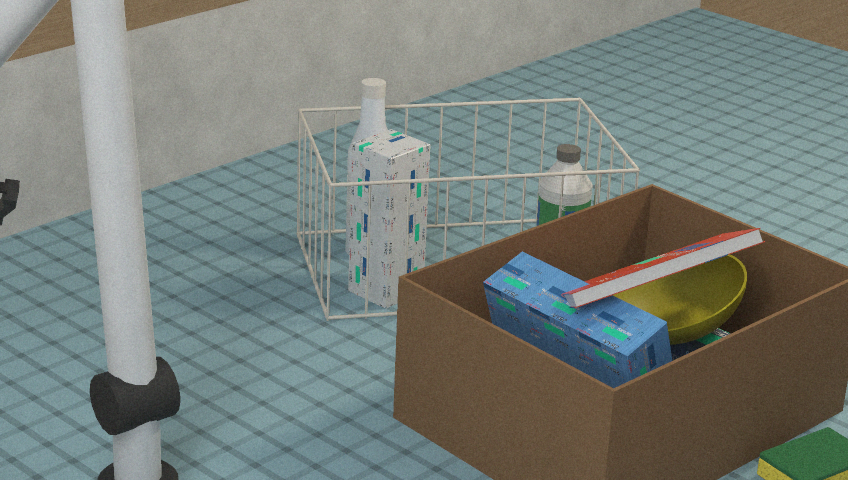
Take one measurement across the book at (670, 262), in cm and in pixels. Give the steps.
Actual size ≈ 21.0 cm
Edge pixels: (567, 299), (759, 232)
Size in pixels = sqrt((759 - 567)^2 + (299 - 232)^2) = 203 px
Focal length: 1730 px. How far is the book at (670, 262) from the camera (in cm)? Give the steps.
Depth = focal length * actual size / size in pixels = 1730 * 21.0 / 203 = 179.0 cm
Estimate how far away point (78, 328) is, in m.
2.021
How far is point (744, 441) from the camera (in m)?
1.796
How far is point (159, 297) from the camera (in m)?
2.100
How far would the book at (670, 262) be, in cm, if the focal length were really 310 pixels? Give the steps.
Depth = focal length * actual size / size in pixels = 310 * 21.0 / 203 = 32.1 cm
